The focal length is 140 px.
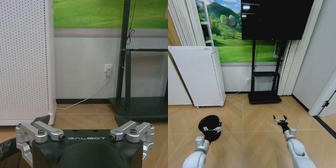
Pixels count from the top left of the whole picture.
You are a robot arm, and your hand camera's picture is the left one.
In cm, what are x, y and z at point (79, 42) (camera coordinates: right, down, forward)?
(-4.8, -40.2, 134.8)

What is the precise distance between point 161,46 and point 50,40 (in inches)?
45.41

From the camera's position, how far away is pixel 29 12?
0.776 metres

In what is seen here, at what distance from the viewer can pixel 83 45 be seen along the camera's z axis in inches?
53.43

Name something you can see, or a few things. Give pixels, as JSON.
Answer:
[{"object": "white cable", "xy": [85, 99]}]

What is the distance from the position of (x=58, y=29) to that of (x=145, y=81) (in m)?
1.051

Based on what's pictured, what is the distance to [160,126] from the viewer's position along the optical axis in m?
1.111

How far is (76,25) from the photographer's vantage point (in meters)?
1.306

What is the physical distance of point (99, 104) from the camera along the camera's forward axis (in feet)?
4.951

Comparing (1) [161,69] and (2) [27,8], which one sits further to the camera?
(1) [161,69]

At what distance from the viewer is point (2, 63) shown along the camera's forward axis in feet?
2.729

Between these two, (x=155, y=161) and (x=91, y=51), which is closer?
(x=155, y=161)

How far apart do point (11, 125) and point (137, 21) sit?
145.2 cm

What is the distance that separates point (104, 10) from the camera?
4.252 feet

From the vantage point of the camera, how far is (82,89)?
1.472 m

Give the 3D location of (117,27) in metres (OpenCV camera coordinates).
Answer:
(0.319, -0.543, 1.345)

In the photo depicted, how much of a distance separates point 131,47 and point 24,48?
3.387 ft

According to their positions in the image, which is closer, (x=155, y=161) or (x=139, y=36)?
(x=155, y=161)
